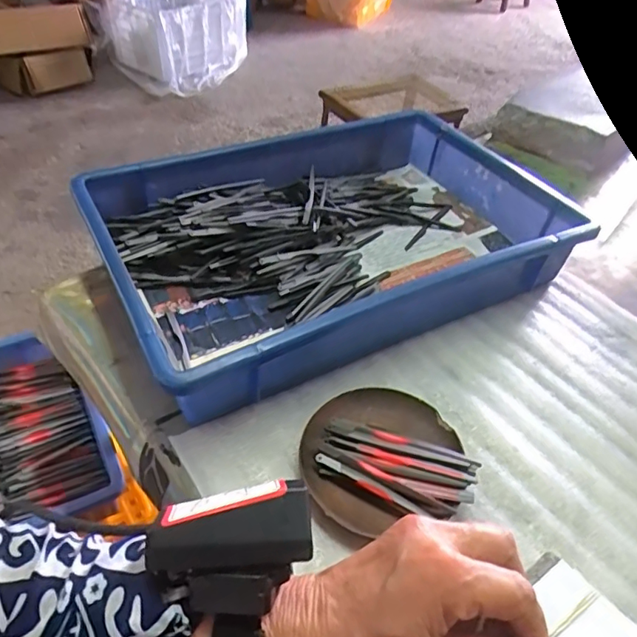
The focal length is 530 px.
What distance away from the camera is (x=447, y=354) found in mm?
463

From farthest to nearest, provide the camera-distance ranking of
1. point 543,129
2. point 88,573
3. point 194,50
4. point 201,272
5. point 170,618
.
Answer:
point 194,50
point 543,129
point 201,272
point 88,573
point 170,618

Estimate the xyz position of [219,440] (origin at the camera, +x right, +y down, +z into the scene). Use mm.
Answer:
(-74, 91, 392)

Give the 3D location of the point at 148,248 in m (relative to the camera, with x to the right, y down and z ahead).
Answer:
(-0.163, -0.067, 0.504)

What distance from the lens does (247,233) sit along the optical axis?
51.4cm

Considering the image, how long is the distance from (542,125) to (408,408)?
1.750ft

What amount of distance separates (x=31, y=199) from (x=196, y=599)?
5.123 ft

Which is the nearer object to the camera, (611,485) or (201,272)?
(611,485)

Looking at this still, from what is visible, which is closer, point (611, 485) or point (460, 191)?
point (611, 485)

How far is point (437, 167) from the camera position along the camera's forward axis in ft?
2.16

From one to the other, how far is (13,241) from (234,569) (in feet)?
4.68

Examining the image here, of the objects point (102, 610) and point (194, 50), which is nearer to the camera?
point (102, 610)

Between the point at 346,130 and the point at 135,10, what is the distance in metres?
1.80

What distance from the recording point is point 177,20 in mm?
1971

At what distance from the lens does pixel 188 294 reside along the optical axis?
1.628 ft

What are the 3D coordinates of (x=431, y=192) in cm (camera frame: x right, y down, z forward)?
(14.1, -15.7, 65.4)

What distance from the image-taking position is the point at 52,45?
1938 millimetres

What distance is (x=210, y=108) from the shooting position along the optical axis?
194.2 cm

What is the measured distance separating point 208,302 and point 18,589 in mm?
296

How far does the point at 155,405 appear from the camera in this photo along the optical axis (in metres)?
0.41

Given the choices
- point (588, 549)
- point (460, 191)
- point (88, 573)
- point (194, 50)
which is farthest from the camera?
point (194, 50)

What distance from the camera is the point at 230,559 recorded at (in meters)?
0.22

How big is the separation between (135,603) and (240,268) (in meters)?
0.33
